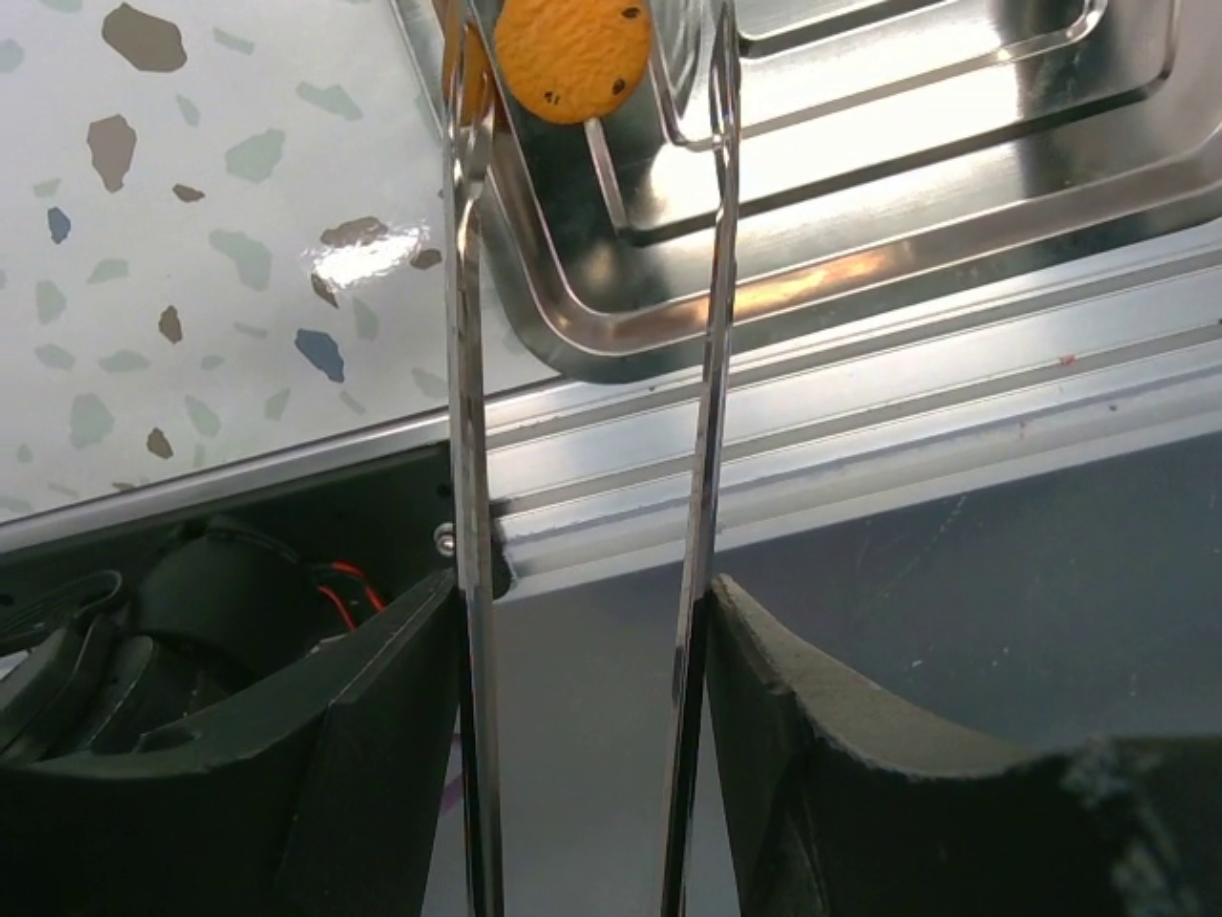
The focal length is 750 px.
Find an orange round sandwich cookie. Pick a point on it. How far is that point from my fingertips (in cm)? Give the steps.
Where the fingertips would meet: pixel (582, 588), depth ≈ 14.8 cm
Orange round sandwich cookie: pixel (569, 56), depth ≈ 20.6 cm
Forward = object depth − fingertip depth = 20.6 − 14.8 = 5.8 cm
Right of the fingertips ≈ -0.7 cm
Down from the fingertips ≈ -13.8 cm
Distance = √(forward² + right² + down²) = √(5.8² + (-0.7)² + (-13.8)²) = 15.0 cm
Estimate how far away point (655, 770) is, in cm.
37.0
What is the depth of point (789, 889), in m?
0.077
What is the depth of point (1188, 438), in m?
0.290
